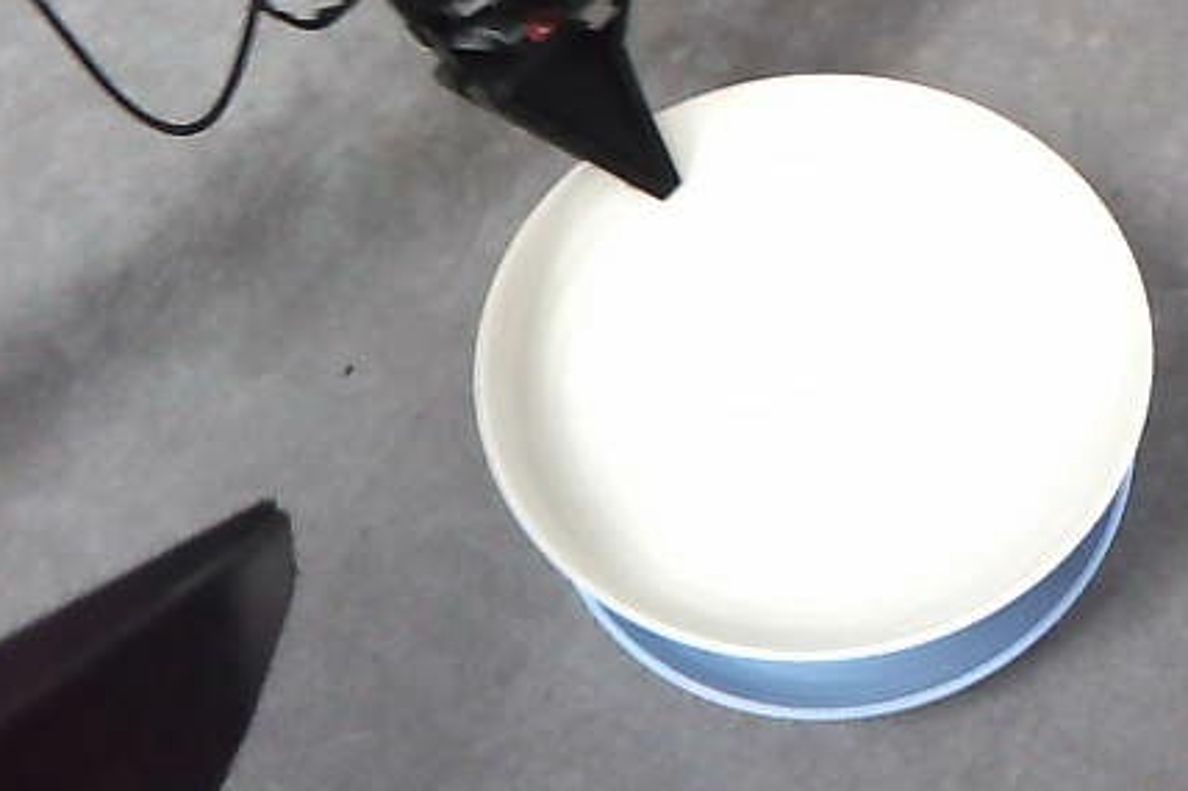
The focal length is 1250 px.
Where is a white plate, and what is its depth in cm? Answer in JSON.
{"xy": [825, 370], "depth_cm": 39.3}
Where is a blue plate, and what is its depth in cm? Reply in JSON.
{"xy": [947, 667], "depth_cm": 35.6}
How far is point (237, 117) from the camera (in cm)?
60.8
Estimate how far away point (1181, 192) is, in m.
0.47
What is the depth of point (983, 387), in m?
0.38
